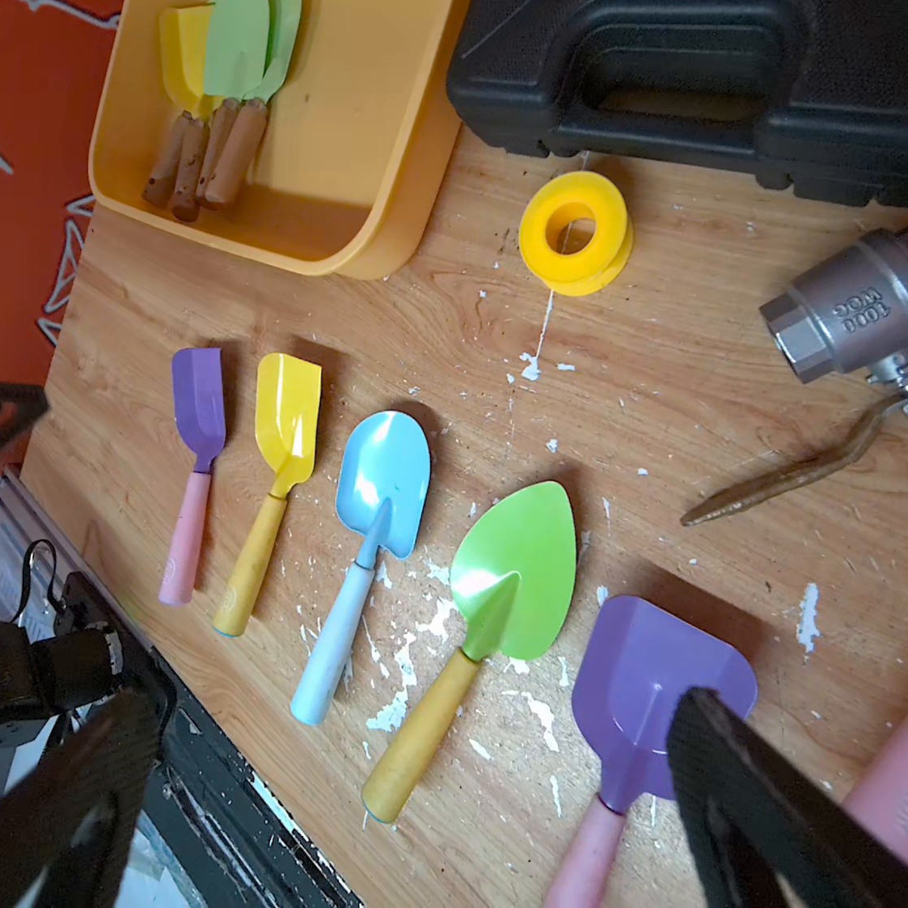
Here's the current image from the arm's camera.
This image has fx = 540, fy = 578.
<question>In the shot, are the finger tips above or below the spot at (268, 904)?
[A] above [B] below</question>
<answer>A</answer>
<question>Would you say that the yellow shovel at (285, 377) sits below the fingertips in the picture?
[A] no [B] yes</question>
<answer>A</answer>
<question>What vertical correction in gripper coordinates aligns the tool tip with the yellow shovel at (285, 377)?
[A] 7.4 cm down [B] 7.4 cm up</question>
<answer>A</answer>
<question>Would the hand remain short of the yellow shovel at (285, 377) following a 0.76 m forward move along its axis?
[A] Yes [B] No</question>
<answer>B</answer>
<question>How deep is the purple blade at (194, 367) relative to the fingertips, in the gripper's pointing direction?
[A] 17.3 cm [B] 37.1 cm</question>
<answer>B</answer>
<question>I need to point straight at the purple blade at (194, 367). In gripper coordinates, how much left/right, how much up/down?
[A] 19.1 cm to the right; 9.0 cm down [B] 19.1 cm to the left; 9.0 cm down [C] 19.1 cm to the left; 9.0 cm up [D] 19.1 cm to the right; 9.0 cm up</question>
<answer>B</answer>
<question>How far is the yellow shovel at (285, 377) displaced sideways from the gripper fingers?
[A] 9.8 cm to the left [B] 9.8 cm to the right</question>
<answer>A</answer>
